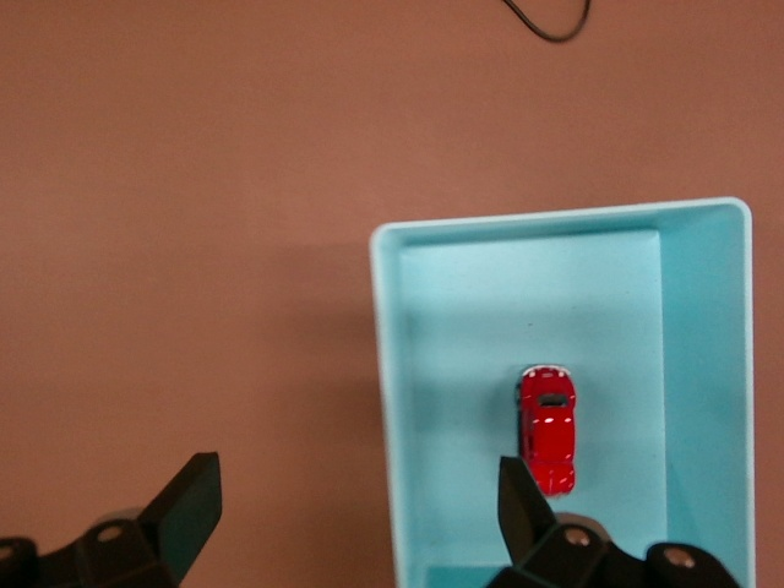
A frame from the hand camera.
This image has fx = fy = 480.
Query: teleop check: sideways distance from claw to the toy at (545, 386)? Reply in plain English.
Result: Compared with the fingertips, the toy at (545, 386) sits off to the side by 134 millimetres right.
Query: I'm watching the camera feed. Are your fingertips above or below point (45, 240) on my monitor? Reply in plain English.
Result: The fingertips appear below point (45, 240) in the camera image.
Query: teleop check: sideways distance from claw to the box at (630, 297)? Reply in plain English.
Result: Compared with the fingertips, the box at (630, 297) sits off to the side by 211 millimetres right.
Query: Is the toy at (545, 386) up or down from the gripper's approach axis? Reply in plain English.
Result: In the gripper's own frame, the vertical direction toward the toy at (545, 386) is down.
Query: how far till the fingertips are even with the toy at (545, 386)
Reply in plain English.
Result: The remaining forward travel before the fingers are even with the toy at (545, 386) is 213 millimetres.
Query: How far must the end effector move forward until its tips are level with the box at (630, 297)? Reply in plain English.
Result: Looking down the gripper's axis, the fingertips are behind the box at (630, 297) by 236 millimetres.
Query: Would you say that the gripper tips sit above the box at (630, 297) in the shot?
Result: No.
